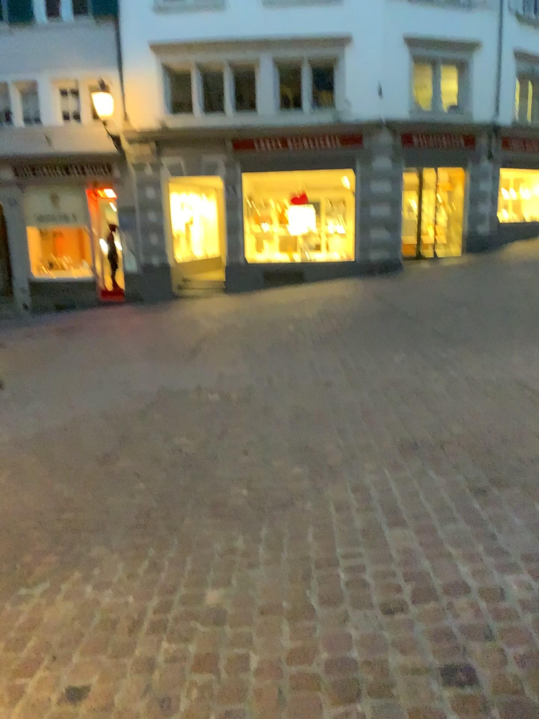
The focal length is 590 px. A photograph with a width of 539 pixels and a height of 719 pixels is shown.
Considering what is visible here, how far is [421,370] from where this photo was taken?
4977 millimetres

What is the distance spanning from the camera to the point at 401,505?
270 centimetres

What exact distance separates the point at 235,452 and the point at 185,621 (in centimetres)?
166

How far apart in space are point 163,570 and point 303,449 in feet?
4.43

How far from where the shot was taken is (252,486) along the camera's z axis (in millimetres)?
3189

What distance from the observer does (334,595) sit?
2121 mm

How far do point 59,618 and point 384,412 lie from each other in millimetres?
2487

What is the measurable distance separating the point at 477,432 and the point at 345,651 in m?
1.96

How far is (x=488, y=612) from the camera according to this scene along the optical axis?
1.89 meters

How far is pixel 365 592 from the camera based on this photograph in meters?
2.10

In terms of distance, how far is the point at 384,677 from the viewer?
171cm

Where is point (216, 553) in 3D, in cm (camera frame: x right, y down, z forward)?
(-22, 87, 255)

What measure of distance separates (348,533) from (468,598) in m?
0.65

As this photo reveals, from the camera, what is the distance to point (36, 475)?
12.6ft

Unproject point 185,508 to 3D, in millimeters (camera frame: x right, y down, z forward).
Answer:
(-424, 801, 3039)

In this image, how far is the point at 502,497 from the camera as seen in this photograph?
8.66ft

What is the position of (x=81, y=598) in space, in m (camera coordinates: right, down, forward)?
(-0.74, 0.98, 2.35)
